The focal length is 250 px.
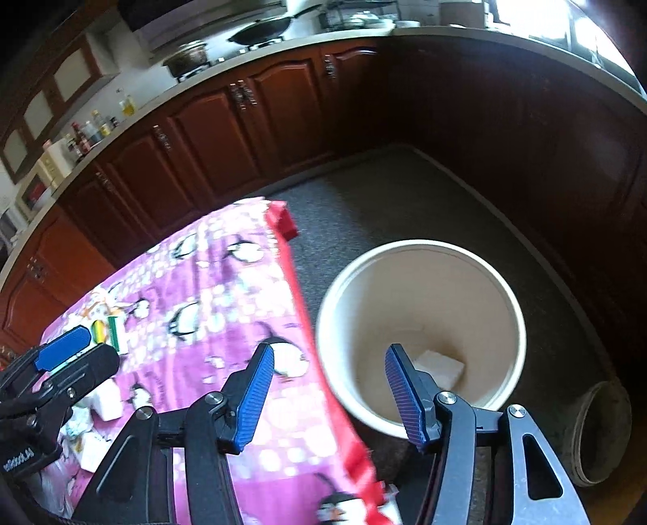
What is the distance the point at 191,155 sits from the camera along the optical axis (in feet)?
3.175

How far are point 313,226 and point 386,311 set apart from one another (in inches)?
29.28

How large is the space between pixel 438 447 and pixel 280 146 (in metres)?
1.329

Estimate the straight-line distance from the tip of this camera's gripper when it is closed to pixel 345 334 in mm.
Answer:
285

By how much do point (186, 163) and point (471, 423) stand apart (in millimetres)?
1354

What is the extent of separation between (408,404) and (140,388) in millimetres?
294

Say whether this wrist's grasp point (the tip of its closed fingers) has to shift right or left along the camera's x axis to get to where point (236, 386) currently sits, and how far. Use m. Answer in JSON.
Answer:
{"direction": "left", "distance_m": 0.035}

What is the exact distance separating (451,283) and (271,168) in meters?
1.143

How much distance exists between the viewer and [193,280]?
28.7 cm

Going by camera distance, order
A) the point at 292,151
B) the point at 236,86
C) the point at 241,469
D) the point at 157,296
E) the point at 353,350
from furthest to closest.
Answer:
1. the point at 292,151
2. the point at 236,86
3. the point at 353,350
4. the point at 157,296
5. the point at 241,469

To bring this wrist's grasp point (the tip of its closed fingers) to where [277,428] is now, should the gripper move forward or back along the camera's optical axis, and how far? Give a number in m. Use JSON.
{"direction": "forward", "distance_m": 0.031}

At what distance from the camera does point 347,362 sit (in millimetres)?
428

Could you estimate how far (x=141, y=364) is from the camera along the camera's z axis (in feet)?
0.775

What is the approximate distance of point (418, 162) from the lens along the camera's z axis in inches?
48.67

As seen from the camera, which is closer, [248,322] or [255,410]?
[255,410]

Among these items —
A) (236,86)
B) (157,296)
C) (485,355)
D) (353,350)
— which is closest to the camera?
(157,296)

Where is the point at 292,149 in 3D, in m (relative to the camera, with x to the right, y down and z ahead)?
(-0.171, -0.715, 1.147)

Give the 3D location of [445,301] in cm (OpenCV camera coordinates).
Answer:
(21.4, 2.5, 41.1)

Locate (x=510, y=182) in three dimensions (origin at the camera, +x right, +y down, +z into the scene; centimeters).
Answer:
(71.5, -40.7, 71.2)

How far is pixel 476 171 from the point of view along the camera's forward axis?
879mm

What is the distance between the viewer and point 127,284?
0.335 m

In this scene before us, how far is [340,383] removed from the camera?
273 millimetres

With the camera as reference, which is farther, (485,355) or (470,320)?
(470,320)

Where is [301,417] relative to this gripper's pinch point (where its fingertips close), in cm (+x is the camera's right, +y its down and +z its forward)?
(-1.9, 6.2, 4.0)

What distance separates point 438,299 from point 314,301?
53.6 centimetres

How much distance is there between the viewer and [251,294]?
25.2cm
